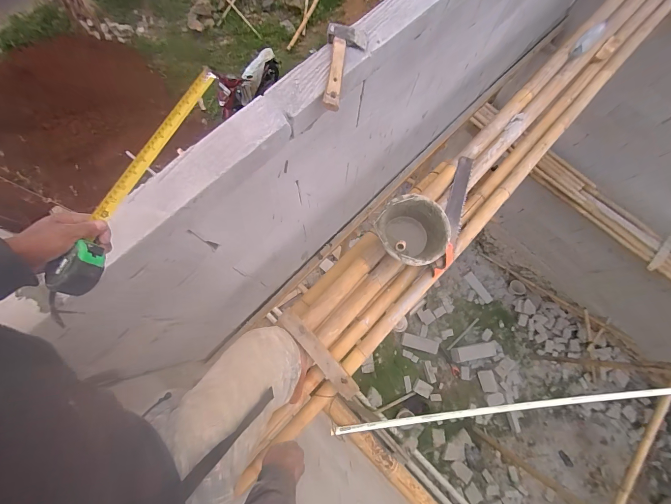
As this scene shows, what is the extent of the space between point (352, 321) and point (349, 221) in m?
0.90

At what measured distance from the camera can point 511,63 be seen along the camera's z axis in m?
2.18

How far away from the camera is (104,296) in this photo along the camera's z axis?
64.3 centimetres

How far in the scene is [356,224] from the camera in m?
1.98

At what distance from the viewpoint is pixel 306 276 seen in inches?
77.18

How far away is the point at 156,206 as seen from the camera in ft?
2.08

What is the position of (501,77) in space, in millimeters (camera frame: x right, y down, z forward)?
(1172, -1238, 2151)

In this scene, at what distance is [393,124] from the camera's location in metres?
1.28

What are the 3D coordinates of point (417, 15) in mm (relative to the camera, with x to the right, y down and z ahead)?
(210, -606, 778)

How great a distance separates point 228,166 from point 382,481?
8.421 feet

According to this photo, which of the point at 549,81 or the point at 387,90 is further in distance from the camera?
the point at 549,81

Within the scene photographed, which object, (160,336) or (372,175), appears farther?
(372,175)

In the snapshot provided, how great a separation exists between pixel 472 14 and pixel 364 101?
533mm

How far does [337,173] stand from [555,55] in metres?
1.26

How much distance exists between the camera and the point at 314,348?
1.07 m

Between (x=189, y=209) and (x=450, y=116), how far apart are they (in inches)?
72.34

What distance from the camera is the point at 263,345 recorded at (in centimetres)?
65.8

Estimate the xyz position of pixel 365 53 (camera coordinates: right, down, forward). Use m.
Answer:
(0.075, -0.488, 0.746)

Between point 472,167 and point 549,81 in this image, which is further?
point 549,81

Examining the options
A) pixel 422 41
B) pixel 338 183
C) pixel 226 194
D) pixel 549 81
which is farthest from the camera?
pixel 549 81

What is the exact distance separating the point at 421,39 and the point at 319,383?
1153 millimetres

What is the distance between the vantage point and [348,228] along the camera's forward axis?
1942mm

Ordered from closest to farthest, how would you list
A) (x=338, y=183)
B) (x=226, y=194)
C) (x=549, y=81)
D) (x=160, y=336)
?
(x=226, y=194)
(x=160, y=336)
(x=338, y=183)
(x=549, y=81)
